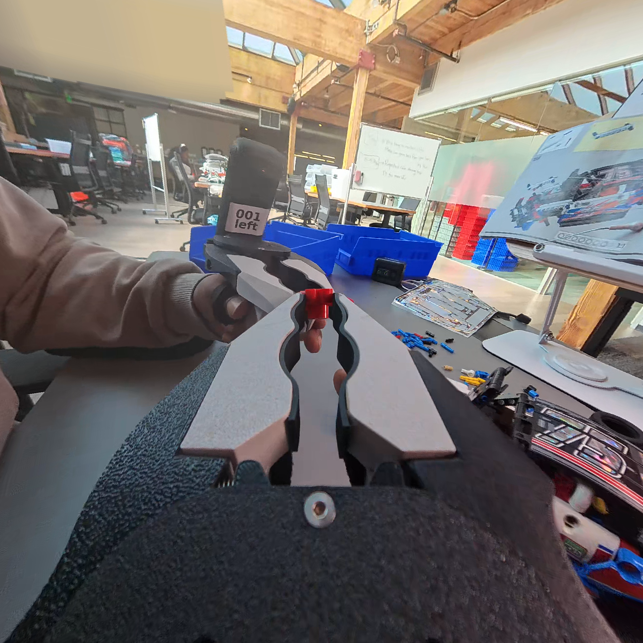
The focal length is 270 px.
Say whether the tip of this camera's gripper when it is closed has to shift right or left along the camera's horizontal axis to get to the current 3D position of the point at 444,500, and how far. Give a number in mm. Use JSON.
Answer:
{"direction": "right", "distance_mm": 23}

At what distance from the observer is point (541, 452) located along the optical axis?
171 mm

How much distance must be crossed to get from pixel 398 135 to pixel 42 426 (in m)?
3.43

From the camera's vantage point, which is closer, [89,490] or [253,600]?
[253,600]

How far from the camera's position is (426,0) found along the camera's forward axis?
3.46 m

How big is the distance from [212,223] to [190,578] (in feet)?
9.70

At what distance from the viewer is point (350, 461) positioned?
221mm

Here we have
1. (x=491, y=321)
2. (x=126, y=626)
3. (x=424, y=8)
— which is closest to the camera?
(x=126, y=626)

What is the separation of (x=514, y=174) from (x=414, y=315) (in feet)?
15.65

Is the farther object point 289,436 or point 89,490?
point 89,490

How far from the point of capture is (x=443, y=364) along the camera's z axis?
38.3 centimetres

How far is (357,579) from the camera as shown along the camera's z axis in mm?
42

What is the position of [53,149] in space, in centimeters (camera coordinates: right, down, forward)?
(-352.8, -226.3, 355.0)

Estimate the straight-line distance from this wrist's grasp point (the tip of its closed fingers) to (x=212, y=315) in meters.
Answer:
0.16

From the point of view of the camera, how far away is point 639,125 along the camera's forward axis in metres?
0.35

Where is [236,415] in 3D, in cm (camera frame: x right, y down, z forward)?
(-2.2, 2.5, 7.1)

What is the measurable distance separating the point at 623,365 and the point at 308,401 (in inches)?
110.70

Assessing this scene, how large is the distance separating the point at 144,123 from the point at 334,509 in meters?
5.64

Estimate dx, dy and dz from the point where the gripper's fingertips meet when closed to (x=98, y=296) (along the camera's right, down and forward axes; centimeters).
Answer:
(-23.3, -1.1, 12.9)

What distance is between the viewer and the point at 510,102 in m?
3.97

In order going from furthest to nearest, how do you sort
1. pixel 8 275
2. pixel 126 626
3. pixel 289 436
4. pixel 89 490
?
pixel 8 275 > pixel 89 490 > pixel 289 436 > pixel 126 626

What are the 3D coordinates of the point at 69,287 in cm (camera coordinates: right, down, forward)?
(-25.3, -3.4, 27.1)

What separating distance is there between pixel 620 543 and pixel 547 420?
70mm

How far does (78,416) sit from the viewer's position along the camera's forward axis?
23.4 cm

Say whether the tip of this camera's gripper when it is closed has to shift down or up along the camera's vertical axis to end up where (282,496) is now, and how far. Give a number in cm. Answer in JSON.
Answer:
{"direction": "down", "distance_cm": 4.8}

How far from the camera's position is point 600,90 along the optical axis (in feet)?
10.45

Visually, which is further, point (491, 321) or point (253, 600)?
point (491, 321)
